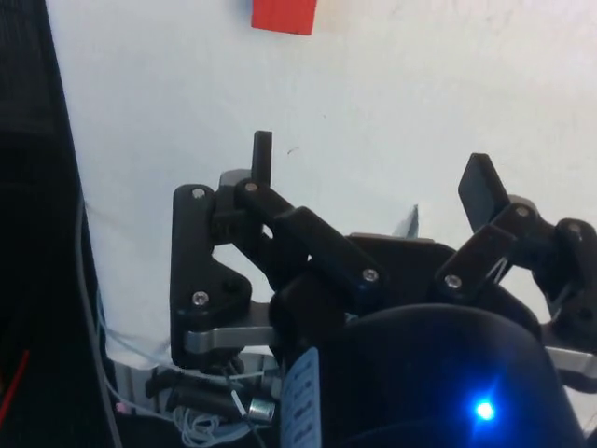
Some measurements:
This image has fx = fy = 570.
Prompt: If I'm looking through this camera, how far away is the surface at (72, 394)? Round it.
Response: Approximately 1.05 m

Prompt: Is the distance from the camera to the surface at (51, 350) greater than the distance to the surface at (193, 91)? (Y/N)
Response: Y

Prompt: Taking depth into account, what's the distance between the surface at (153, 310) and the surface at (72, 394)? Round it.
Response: Approximately 0.39 m

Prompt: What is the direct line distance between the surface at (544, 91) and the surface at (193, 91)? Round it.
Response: Approximately 0.34 m

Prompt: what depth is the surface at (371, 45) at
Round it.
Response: Approximately 0.52 m

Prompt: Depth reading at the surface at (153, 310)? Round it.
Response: Approximately 0.78 m

